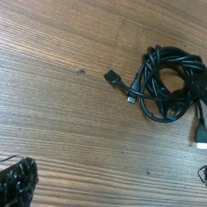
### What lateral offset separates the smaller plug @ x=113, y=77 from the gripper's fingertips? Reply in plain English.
Probably 18 mm to the left.

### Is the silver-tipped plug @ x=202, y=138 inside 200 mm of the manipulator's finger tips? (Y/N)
N

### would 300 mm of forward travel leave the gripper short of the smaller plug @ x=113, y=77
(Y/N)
N

